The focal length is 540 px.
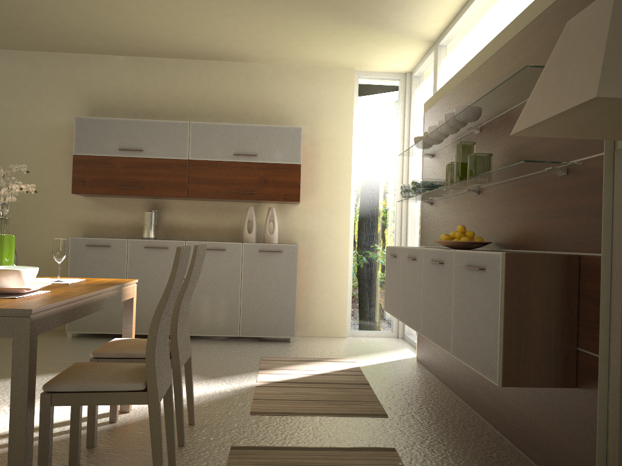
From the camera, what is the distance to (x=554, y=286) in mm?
2295

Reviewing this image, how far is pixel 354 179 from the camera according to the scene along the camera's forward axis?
6068 mm

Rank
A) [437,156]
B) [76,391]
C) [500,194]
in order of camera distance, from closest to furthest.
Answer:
[76,391] → [500,194] → [437,156]

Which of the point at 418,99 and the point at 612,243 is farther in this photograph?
the point at 418,99

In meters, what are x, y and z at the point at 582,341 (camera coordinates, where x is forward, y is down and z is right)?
(2.27, 0.46, 1.14)

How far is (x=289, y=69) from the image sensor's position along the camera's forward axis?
5.94 metres

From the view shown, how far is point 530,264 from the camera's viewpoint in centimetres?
229

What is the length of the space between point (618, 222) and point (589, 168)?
76 centimetres

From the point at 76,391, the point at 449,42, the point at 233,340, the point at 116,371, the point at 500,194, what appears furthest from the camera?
the point at 233,340

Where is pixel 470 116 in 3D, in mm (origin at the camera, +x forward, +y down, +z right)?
(3226, -697, 955)

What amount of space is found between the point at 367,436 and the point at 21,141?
4887 millimetres

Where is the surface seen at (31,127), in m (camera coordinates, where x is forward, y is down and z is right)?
(5.76, -1.13, -2.99)

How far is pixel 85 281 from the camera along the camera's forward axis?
3.03m

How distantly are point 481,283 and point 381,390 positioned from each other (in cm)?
166

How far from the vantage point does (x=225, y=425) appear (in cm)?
304

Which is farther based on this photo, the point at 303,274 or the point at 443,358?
the point at 303,274

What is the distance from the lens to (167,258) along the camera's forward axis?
18.0ft

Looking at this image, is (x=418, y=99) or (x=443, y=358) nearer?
(x=443, y=358)

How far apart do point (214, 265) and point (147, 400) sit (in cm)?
342

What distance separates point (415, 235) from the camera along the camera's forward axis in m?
5.71

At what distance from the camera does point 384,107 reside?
20.1 ft

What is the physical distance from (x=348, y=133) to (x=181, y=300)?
12.2 feet

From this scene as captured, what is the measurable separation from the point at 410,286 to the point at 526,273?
1553mm
